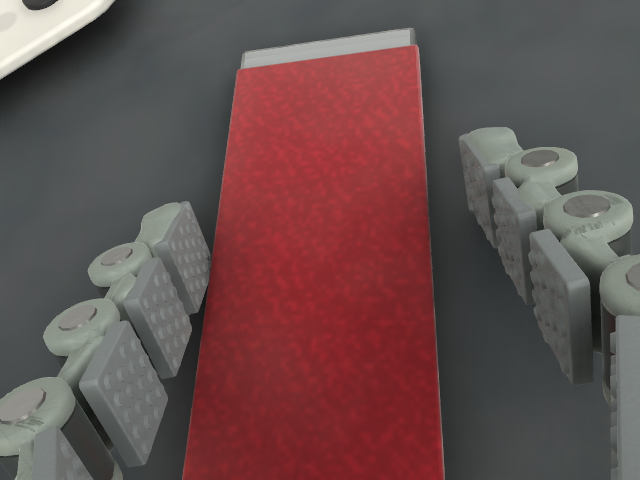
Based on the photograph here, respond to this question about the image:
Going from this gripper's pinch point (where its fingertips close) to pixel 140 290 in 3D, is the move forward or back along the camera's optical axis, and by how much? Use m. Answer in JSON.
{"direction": "back", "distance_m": 0.026}

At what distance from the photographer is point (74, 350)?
112mm

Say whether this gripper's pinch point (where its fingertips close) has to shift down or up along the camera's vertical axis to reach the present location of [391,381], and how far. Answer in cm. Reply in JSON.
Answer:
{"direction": "down", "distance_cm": 3.6}

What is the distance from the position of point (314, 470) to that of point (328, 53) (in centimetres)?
12.9

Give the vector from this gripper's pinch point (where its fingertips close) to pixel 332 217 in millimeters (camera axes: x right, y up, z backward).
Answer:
(1, 4, -13)

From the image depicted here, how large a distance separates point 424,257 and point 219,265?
56 millimetres

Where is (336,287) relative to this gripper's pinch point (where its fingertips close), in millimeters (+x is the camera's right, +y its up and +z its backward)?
(2, -15, -3)

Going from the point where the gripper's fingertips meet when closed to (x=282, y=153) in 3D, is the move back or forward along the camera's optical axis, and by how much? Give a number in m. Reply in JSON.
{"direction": "forward", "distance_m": 0.028}

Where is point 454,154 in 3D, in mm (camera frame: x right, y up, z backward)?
(41, 26, -178)

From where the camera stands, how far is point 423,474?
5.01 inches

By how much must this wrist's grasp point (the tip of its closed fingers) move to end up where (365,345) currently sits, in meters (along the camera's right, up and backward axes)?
(0.008, -0.028, 0.006)

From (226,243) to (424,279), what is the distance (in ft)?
0.186

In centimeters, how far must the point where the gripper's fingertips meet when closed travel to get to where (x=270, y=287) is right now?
2.3

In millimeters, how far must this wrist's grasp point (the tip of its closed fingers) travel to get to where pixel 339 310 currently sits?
21

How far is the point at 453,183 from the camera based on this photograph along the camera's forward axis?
0.570 feet

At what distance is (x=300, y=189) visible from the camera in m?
0.170

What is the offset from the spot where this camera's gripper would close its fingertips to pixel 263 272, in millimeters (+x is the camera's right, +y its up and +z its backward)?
(-18, -11, -10)

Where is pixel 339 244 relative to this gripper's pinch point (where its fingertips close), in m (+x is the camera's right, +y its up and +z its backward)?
(0.003, -0.004, -0.009)

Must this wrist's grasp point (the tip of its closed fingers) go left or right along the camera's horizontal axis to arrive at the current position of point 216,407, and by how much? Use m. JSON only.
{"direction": "left", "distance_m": 0.028}

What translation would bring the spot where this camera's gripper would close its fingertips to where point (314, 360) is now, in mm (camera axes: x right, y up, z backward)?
(-4, -32, 5)
